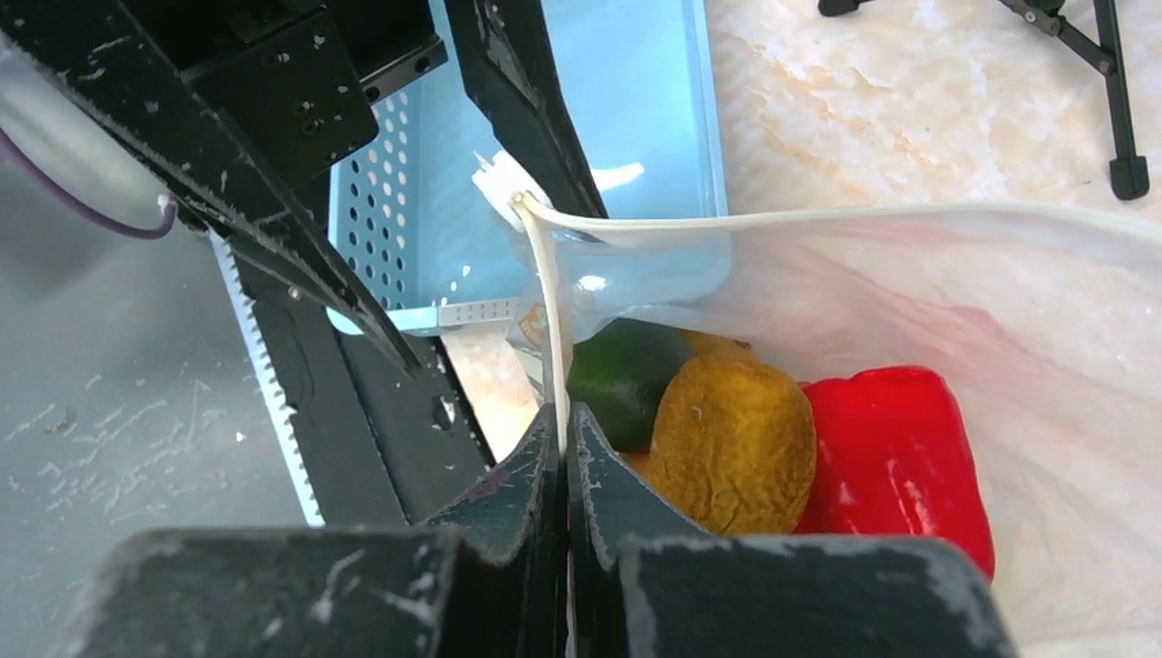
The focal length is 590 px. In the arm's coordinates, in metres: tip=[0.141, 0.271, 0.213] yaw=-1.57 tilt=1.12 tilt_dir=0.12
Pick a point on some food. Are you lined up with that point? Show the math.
Food: at (728, 466)
Spot straight below the gripper: (652, 449)
Gap right in the image ≈ 0.039 m
Gap up in the image ≈ -0.012 m
Image right, in the arm's axes = (cos(yaw), sin(yaw)) = (cos(-1.57), sin(-1.57)) = (0.001, -1.000)
Image up, in the arm's axes = (-sin(yaw), cos(yaw)) = (1.000, 0.001)
Move = gap right · image right + gap up · image up = 0.039 · (0.001, -1.000) + (-0.012) · (1.000, 0.001) = (-0.012, -0.039) m
New position = tip + move = (0.141, 0.271) + (-0.012, -0.039) = (0.129, 0.232) m
Length of the move = √((-0.012)² + (-0.039)²) = 0.041 m
Lined up (within 0.02 m)? 0.041 ≥ 0.02, so no
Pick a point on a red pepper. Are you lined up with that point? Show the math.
Red pepper: at (894, 487)
Spot straight below the gripper: (652, 449)
Gap right in the image ≈ 0.093 m
Gap up in the image ≈ -0.019 m
Image right, in the arm's axes = (cos(yaw), sin(yaw)) = (cos(-1.57), sin(-1.57)) = (0.001, -1.000)
Image up, in the arm's axes = (-sin(yaw), cos(yaw)) = (1.000, 0.001)
Move = gap right · image right + gap up · image up = 0.093 · (0.001, -1.000) + (-0.019) · (1.000, 0.001) = (-0.019, -0.093) m
New position = tip + move = (0.141, 0.271) + (-0.019, -0.093) = (0.122, 0.178) m
Length of the move = √((-0.019)² + (-0.093)²) = 0.095 m
Lined up (within 0.02 m)? 0.095 ≥ 0.02, so no
